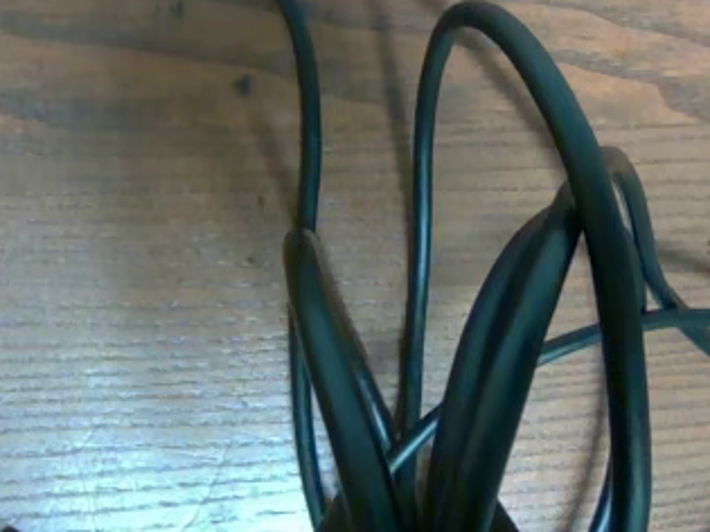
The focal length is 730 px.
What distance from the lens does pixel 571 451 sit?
20.6cm

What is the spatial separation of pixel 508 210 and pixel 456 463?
0.428 ft

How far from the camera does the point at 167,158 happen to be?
0.185 meters

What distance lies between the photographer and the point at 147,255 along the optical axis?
18.5 cm

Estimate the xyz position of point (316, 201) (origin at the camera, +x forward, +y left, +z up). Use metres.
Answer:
(0.190, 0.009, 0.017)

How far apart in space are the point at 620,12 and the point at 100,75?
0.142 meters

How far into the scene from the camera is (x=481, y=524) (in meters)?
0.072

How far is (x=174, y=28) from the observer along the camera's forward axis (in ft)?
0.600

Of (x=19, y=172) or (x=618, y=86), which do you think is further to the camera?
(x=618, y=86)

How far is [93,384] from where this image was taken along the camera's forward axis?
0.185 meters

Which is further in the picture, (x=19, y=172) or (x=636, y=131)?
(x=636, y=131)

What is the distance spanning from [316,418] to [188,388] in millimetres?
33

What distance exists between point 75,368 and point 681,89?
0.597 feet

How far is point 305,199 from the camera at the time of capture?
188 millimetres

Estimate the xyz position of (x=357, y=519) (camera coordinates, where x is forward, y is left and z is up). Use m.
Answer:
(0.074, 0.000, -0.025)

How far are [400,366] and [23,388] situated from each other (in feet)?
0.303

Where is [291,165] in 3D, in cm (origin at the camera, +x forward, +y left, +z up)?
(18.9, 1.6, 2.6)

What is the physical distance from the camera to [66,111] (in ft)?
0.591

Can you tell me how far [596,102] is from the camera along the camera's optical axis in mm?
202
